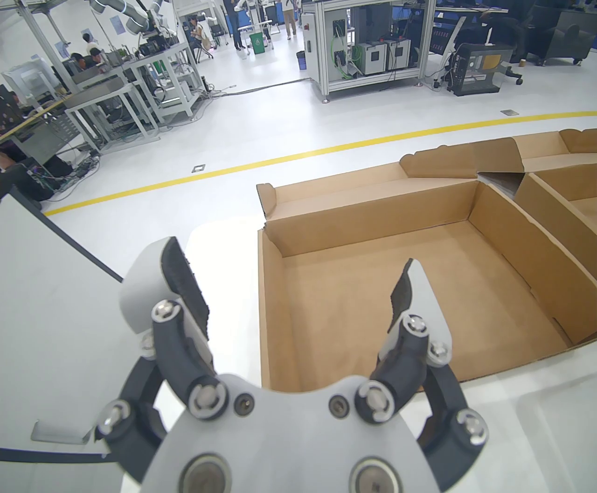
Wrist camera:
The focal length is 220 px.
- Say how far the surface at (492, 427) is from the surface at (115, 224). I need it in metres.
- roughly 2.28 m
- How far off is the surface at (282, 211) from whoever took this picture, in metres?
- roughly 0.37 m
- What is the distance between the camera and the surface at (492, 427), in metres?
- roughly 0.18 m
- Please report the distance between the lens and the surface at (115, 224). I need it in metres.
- roughly 1.75 m
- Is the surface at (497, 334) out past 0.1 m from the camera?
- yes
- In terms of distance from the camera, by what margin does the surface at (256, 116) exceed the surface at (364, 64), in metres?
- roughly 0.41 m
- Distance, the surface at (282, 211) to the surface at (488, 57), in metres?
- roughly 3.21 m
